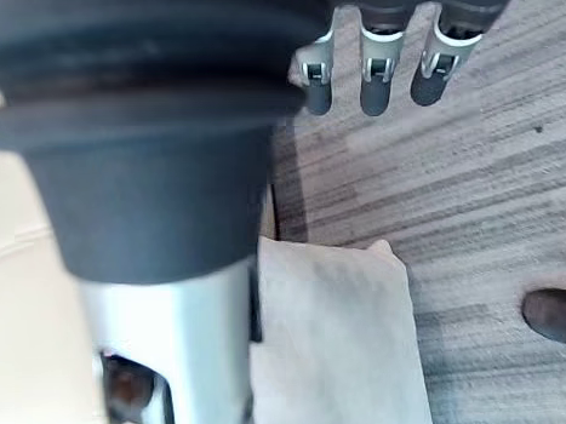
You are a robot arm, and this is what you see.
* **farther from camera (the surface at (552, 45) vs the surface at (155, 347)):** surface at (552, 45)
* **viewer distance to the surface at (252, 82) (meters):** 0.06
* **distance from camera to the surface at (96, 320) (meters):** 0.08
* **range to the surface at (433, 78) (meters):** 0.14
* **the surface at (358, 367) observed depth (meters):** 0.38
